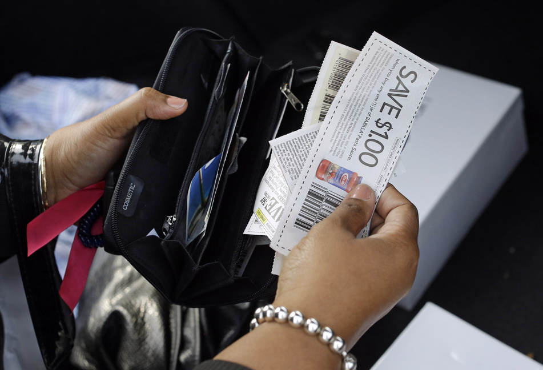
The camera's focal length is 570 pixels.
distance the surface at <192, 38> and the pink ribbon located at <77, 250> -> approximately 172 millimetres
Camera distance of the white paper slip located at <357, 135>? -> approximately 342 millimetres
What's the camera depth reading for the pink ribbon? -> approximately 414 millimetres
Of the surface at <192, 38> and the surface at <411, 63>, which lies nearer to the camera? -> the surface at <411, 63>
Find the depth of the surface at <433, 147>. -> approximately 595 millimetres
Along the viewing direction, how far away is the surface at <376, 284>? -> approximately 309 millimetres
